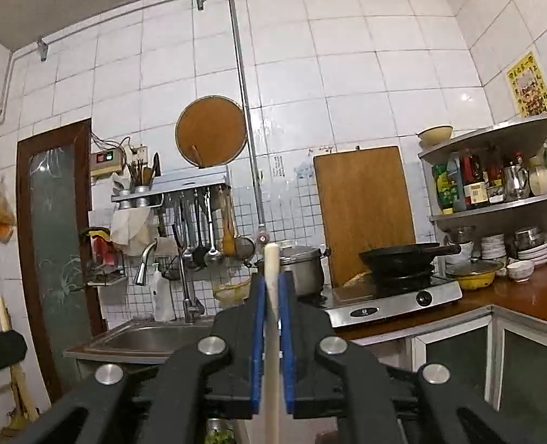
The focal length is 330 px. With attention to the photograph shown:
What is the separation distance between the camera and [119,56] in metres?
1.658

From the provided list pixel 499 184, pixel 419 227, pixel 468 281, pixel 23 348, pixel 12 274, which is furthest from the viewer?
pixel 12 274

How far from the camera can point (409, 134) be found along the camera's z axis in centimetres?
153.3

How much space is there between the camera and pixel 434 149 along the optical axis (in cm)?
138.4

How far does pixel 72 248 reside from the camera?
1.641m

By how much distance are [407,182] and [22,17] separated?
8.535ft

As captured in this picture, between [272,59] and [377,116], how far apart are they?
0.620 metres

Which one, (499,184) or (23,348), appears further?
(499,184)

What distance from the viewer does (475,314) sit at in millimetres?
912

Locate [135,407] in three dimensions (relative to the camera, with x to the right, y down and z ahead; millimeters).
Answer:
(-32, 45, 66)

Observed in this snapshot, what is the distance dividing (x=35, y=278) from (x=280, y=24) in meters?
2.088

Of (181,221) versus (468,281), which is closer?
(468,281)

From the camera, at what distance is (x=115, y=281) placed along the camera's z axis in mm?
1457

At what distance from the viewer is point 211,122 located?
1.569 m

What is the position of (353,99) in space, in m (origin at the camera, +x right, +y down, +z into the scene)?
(0.406, -0.611, 1.560)

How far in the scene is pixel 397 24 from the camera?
1566 mm

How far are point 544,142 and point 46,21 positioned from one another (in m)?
2.967

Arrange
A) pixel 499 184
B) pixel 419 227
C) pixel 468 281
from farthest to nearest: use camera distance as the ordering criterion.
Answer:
pixel 419 227, pixel 499 184, pixel 468 281

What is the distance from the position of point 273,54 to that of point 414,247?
3.891 ft

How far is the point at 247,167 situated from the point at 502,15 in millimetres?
1532

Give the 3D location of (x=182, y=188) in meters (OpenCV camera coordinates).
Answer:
(-0.411, -0.148, 1.473)

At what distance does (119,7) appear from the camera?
168.0 cm

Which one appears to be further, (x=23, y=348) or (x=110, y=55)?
(x=110, y=55)
